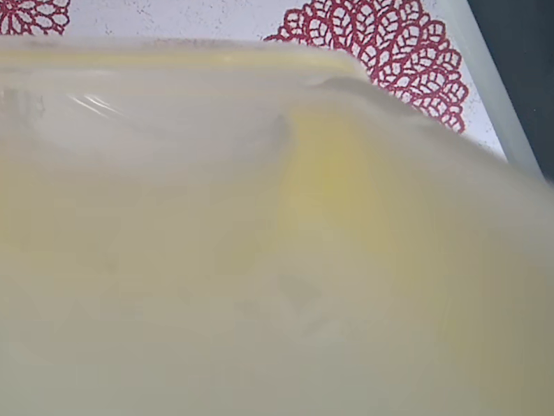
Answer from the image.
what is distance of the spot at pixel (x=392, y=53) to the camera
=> ~93.8 cm
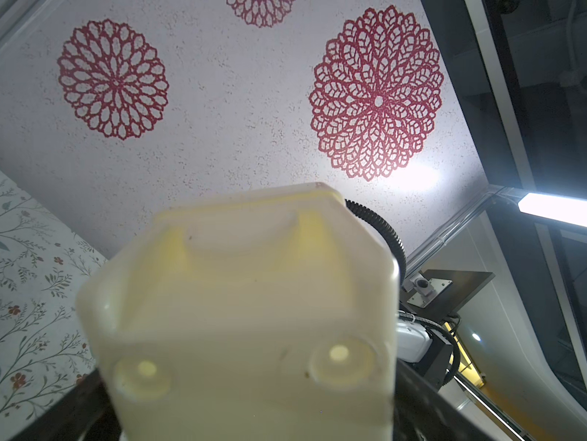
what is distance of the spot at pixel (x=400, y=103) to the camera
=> ~70.1 cm
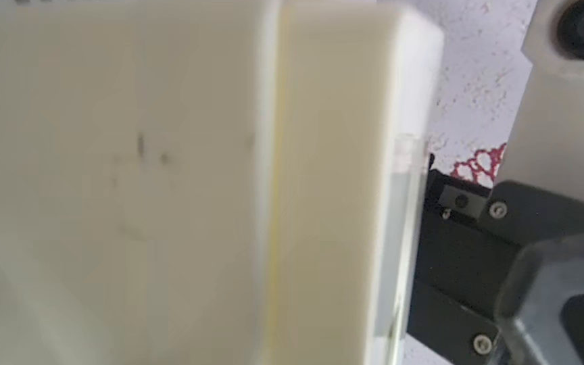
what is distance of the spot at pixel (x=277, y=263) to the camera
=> ~6.7 cm
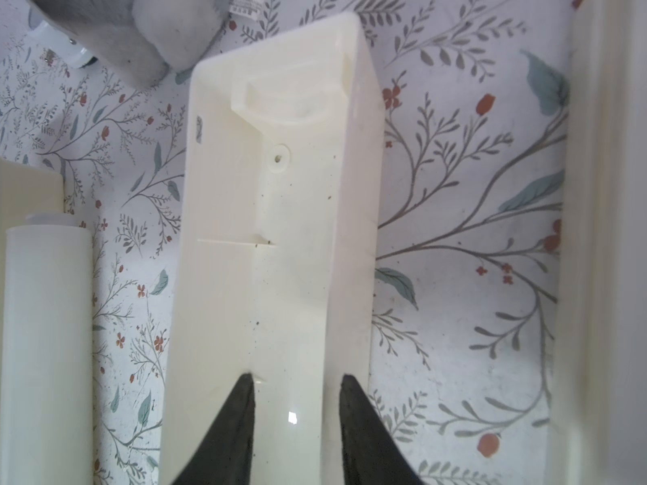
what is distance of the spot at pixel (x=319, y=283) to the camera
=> ~16.4 cm
